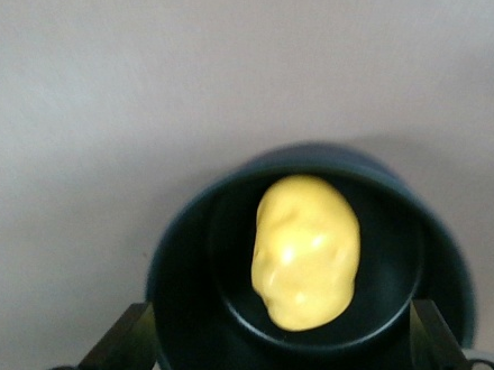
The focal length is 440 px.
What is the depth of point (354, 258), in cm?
25.0
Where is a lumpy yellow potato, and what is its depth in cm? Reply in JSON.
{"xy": [304, 265], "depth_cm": 23.8}
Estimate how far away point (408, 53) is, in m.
0.28
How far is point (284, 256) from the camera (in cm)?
23.8
